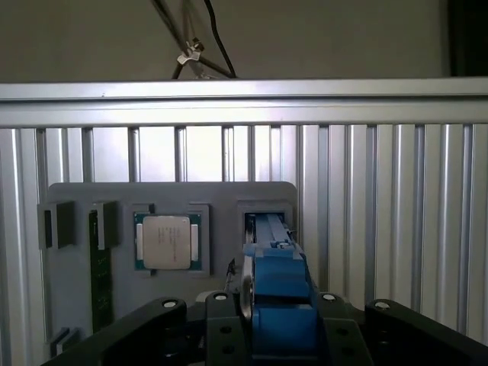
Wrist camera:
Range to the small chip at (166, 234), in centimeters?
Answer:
23.1
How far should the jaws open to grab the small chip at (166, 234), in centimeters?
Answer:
3.8
